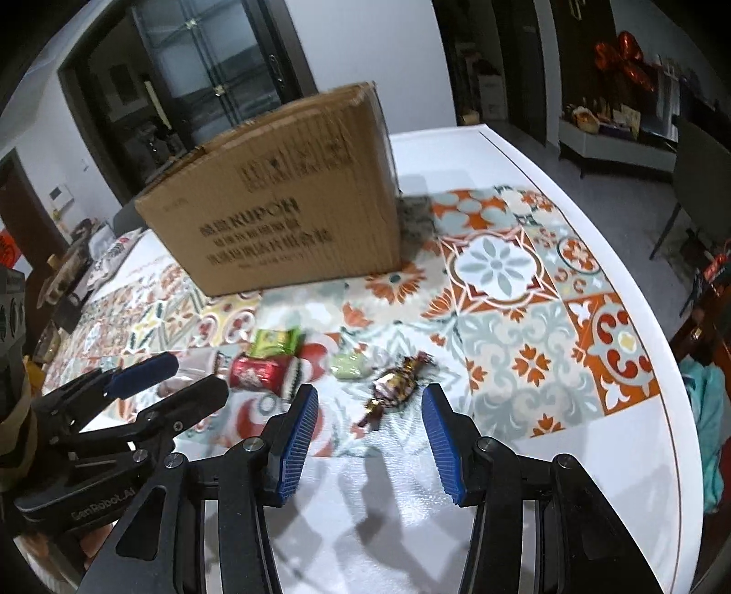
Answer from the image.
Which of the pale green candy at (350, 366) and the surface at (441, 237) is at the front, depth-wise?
The pale green candy at (350, 366)
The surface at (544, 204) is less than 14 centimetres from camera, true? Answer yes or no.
No
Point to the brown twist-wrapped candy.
(395, 386)
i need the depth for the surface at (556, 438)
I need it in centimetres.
13.3 centimetres
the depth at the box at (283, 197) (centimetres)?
18.7 centimetres
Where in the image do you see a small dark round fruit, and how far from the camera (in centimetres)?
I can't answer that: there isn't a small dark round fruit in the photo.
